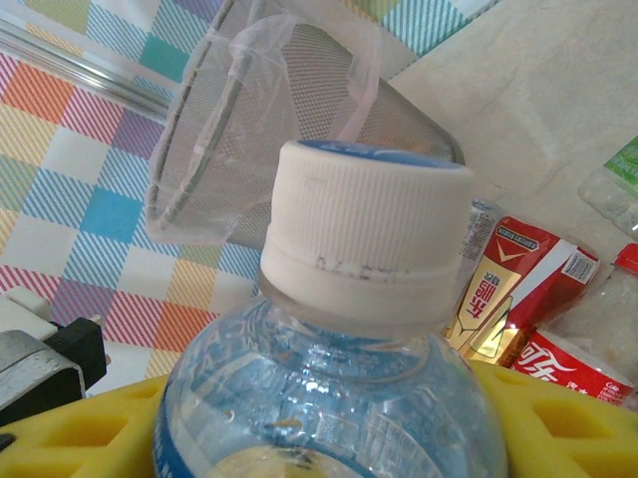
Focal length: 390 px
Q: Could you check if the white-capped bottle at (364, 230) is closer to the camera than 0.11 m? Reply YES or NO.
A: YES.
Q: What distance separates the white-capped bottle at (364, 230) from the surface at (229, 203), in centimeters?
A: 27.7
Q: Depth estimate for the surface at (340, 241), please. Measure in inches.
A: 2.3
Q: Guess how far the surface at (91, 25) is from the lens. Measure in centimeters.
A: 64.5
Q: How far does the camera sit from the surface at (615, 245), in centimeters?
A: 29.5
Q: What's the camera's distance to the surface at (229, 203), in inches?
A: 12.7
